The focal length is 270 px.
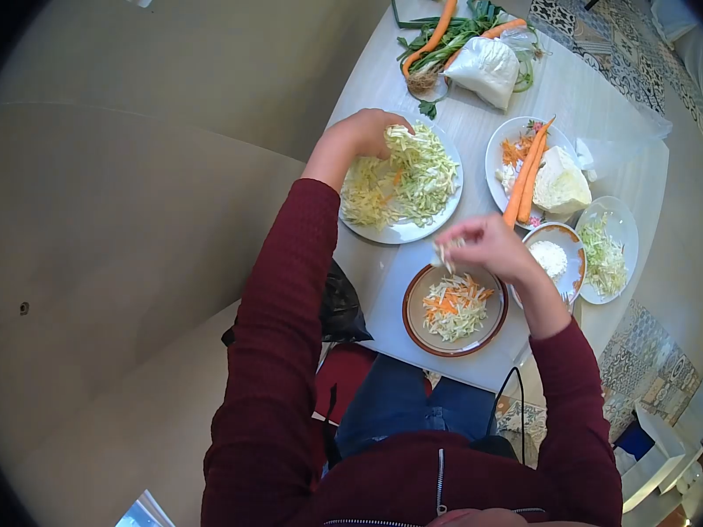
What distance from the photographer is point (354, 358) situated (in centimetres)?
89.9

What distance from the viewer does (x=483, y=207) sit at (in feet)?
1.396

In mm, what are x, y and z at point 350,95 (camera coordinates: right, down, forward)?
(-6, -304, 422)

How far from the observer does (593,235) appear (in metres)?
0.359

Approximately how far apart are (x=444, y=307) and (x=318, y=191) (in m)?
0.290

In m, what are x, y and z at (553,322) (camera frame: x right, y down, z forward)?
(0.245, 0.071, 0.256)

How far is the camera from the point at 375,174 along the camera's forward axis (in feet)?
1.446

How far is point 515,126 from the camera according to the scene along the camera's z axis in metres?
0.359

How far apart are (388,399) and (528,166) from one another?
0.528 m

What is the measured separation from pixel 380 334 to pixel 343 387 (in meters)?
0.440

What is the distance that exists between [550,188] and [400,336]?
0.388m

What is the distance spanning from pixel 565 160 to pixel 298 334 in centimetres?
48.7

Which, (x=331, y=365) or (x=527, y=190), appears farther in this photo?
(x=331, y=365)

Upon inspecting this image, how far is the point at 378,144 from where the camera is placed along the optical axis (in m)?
0.315

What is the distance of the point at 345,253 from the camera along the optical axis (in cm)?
48.6

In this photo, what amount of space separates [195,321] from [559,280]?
634 mm

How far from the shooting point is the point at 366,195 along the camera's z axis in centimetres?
43.1

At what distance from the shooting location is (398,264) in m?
0.479

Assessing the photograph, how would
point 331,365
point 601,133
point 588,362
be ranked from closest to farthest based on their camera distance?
point 588,362 → point 601,133 → point 331,365

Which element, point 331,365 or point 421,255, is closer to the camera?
point 421,255

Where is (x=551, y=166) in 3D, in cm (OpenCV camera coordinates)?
(33.6, -17.0, 34.6)

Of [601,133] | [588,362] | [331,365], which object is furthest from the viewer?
[331,365]

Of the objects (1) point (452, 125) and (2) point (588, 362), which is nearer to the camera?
(2) point (588, 362)
